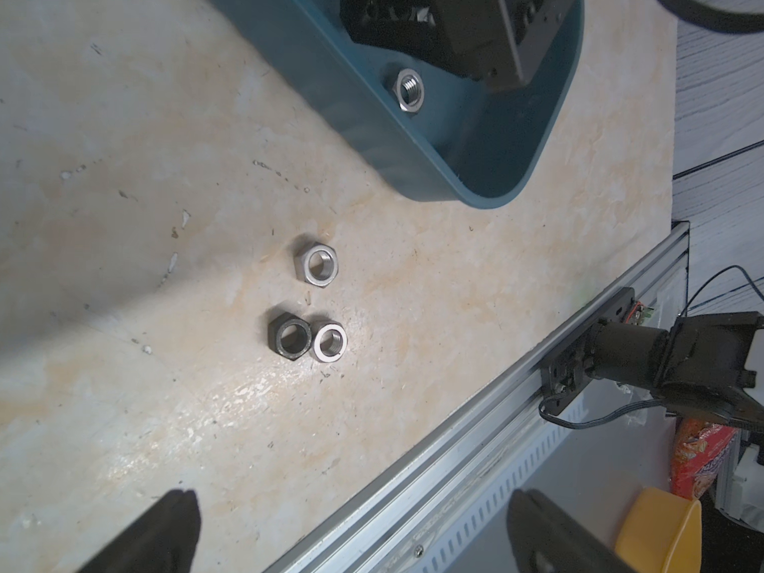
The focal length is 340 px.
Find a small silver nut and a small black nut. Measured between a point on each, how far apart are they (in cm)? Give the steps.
Small silver nut: pixel (316, 261), depth ~ 21.1 cm
Small black nut: pixel (289, 343), depth ~ 20.5 cm
Difference across the image ~ 5.0 cm
Depth difference = 21.1 - 20.5 = 0.6 cm
Straight-line distance = sqrt(difference across the image**2 + depth difference**2) = sqrt(5.0**2 + 0.6**2) = 5.0 cm
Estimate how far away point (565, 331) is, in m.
0.380
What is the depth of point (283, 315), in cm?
19.9
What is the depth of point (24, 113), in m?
0.136
